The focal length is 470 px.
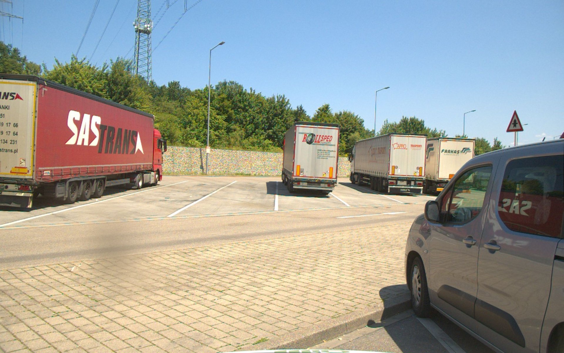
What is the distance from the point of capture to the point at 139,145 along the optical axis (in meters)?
25.3

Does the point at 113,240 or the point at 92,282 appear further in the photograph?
the point at 113,240

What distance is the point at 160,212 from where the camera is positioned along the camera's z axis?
16408 mm

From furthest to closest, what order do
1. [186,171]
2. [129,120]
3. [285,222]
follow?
[186,171] → [129,120] → [285,222]

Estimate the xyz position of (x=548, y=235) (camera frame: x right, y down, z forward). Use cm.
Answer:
(166, 37, 300)

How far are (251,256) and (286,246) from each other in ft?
4.07

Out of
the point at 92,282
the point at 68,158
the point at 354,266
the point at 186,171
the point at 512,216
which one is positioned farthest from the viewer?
the point at 186,171

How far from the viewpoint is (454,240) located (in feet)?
14.4

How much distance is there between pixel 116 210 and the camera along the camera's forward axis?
651 inches

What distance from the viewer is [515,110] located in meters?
16.8

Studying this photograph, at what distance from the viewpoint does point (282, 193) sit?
28440 mm

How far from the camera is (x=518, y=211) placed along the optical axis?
3555 mm

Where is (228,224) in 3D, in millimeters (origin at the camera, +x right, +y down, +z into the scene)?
(-1676, 1372, 13591)

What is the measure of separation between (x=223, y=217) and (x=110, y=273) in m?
9.40

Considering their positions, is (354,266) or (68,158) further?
(68,158)

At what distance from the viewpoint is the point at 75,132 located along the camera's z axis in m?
17.4

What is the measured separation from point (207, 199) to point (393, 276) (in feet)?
52.9

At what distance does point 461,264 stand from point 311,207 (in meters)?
16.7

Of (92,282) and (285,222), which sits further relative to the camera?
(285,222)

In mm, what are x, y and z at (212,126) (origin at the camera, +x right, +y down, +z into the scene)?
(-8223, -4945, 52830)

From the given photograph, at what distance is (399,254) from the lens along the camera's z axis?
8.50m

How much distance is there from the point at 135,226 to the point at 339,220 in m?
6.13

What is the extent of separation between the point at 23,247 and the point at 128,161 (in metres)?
15.1
